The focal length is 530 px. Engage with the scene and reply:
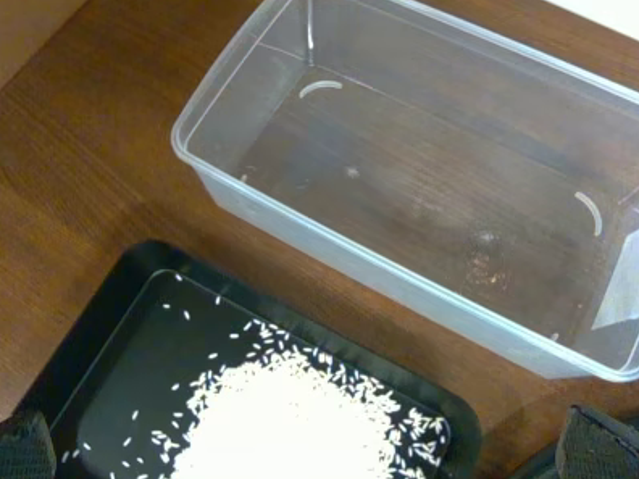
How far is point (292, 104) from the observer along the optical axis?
464 millimetres

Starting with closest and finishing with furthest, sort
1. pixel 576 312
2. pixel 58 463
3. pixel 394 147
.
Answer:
pixel 58 463 → pixel 576 312 → pixel 394 147

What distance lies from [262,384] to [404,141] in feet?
0.762

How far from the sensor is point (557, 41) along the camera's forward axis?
49.2 cm

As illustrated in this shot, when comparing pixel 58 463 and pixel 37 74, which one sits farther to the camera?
pixel 37 74

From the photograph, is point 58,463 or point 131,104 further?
point 131,104

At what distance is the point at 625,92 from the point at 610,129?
34 mm

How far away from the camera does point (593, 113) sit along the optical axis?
1.218 ft

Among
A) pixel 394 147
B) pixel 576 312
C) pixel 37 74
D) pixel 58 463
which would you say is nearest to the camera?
pixel 58 463

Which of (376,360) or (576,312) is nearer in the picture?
(376,360)

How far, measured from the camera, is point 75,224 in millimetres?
423

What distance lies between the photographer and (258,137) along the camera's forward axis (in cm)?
45.1

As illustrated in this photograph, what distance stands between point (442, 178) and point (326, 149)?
3.93 inches

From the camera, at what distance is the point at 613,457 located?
0.258 feet

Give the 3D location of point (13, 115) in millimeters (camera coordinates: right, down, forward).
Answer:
(-274, -111, 463)

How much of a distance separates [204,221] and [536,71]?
10.65 inches

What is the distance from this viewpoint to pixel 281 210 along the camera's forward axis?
327mm

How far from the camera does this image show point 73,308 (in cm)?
39.6

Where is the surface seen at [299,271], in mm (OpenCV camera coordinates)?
(-16, 25, 408)

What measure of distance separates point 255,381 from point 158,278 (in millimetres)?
111

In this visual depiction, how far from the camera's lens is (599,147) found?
1.298 feet

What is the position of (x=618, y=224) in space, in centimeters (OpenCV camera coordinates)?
(23.5, -1.1, 41.3)

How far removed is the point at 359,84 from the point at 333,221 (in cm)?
13.5
